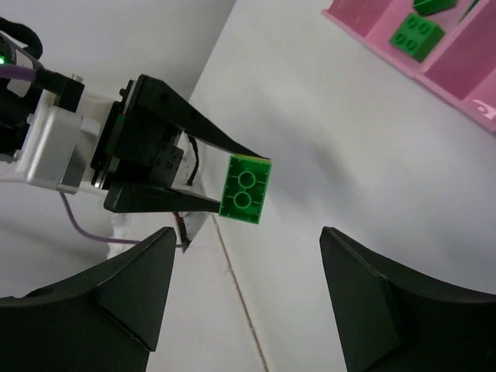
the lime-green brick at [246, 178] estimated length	4.9 cm
